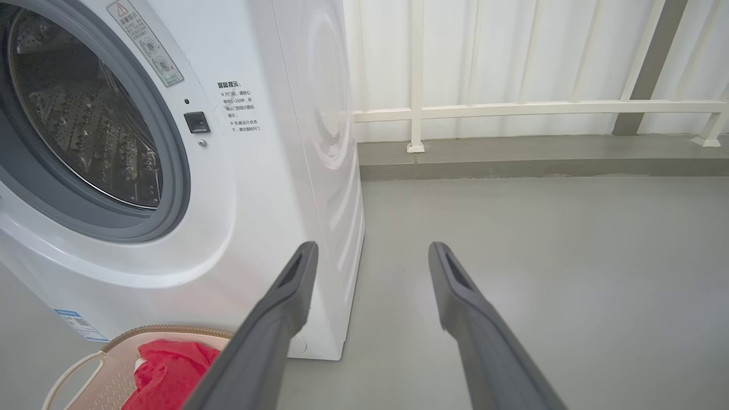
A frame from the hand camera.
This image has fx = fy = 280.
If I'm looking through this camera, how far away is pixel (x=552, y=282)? Its depth is about 69.8 centimetres.
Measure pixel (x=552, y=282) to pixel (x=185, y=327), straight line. The distance is about 82.5 centimetres.
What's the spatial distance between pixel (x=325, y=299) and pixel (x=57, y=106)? That's roughly 69.4 centimetres.
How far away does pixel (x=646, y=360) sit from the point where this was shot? Somewhere near 51.4 centimetres.
